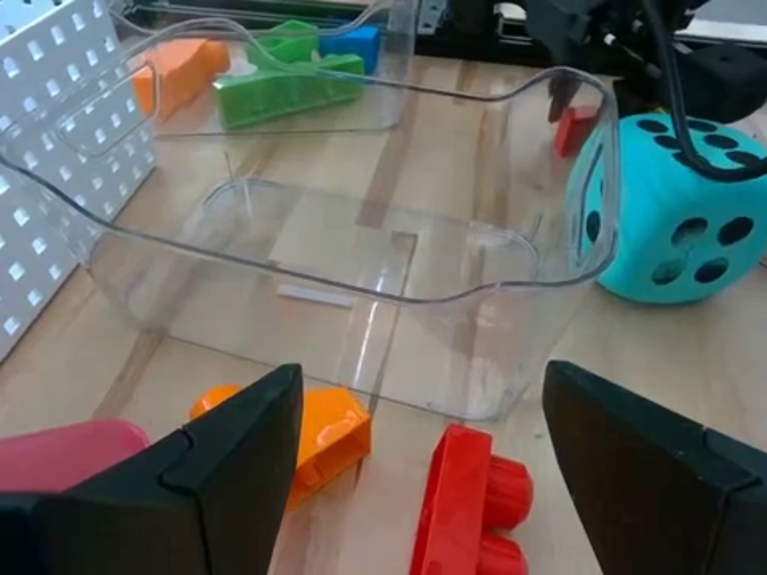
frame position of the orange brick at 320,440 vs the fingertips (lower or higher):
lower
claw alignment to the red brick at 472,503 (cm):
right by 2.3 and down by 8.2
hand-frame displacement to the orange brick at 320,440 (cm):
left by 3.4, down by 7.1 and forward by 7.8
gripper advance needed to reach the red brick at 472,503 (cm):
5.4
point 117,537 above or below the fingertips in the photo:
below
